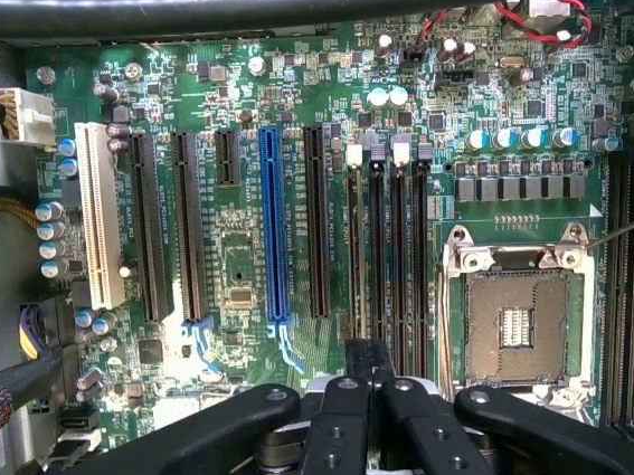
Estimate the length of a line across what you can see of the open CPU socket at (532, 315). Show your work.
Physical size ≈ 6.4 cm
Endpoints: (464, 317), (592, 314)
Apparent size = √((592 - 464)² + (317 - 314)²) = 128 px
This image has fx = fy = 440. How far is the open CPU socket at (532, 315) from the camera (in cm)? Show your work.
Depth = focal length · physical size / apparent size = 440 · 6.4 / 128 = 22.0 cm
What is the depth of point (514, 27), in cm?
20.0
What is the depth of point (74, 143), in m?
0.202
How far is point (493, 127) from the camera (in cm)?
20.7
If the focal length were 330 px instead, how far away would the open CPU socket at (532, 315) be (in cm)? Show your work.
Depth = focal length · physical size / apparent size = 330 · 6.4 / 128 = 16.5 cm
